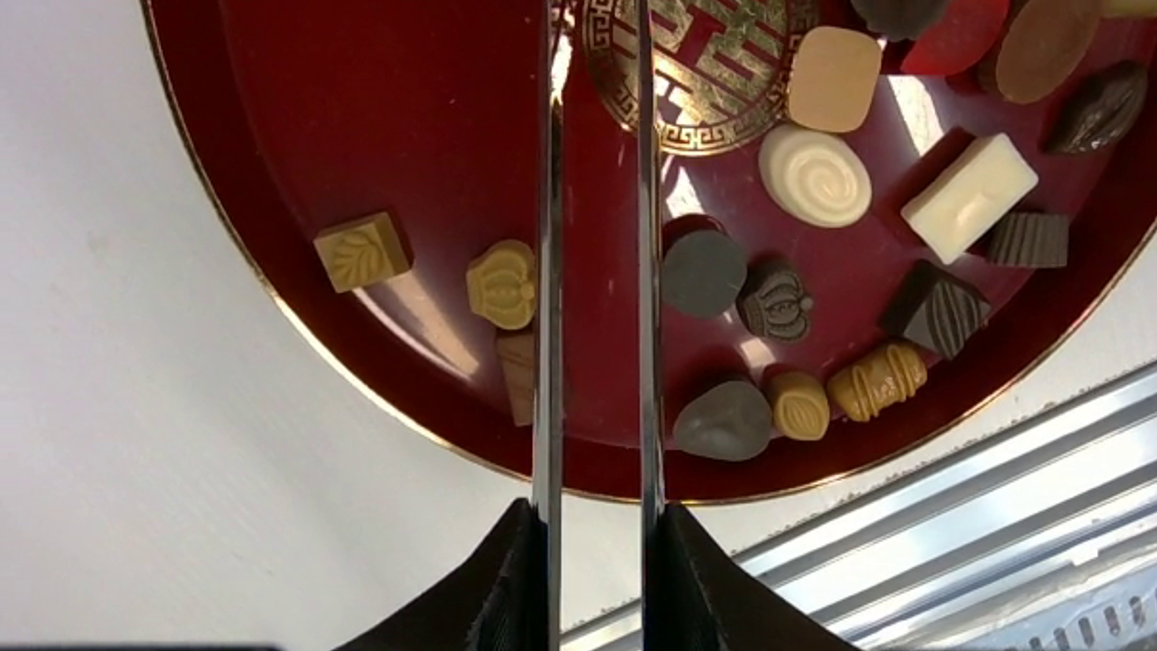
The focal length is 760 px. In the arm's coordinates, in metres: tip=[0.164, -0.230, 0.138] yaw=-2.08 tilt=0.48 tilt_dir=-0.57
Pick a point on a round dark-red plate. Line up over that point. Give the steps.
Round dark-red plate: at (338, 96)
Spot straight below the gripper: (589, 344)
Gap right in the picture ≈ -0.077 m
Gap up in the picture ≈ 0.080 m
Picture right, in the arm's axes = (cos(yaw), sin(yaw)) = (cos(-2.08), sin(-2.08)) = (-0.487, -0.873)
Picture up, in the arm's axes = (-sin(yaw), cos(yaw)) = (0.873, -0.487)
Move = gap right × picture right + gap up × picture up = -0.077 × (-0.487, -0.873) + 0.080 × (0.873, -0.487) = (0.107, 0.028) m
Goal = tip + move = (0.164, -0.230) + (0.107, 0.028) = (0.271, -0.202) m
Length of the move = √(0.107² + 0.028²) = 0.111 m
Lined up before the move (within 0.02 m)? 0.111 ≥ 0.02, so no
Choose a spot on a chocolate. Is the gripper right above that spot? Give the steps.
Chocolate: at (1104, 110)
Spot straight below the gripper: (589, 344)
Gap right in the picture ≈ 0.156 m
Gap up in the picture ≈ 0.078 m
Picture right, in the arm's axes = (cos(yaw), sin(yaw)) = (cos(-2.08), sin(-2.08)) = (-0.487, -0.873)
Picture up, in the arm's axes = (-sin(yaw), cos(yaw)) = (0.873, -0.487)
Move = gap right × picture right + gap up × picture up = 0.156 × (-0.487, -0.873) + 0.078 × (0.873, -0.487) = (-0.008, -0.174) m
Goal = tip + move = (0.164, -0.230) + (-0.008, -0.174) = (0.156, -0.404) m
Length of the move = √((-0.008)² + (-0.174)²) = 0.174 m
Lined up (within 0.02 m)? 0.174 ≥ 0.02, so no
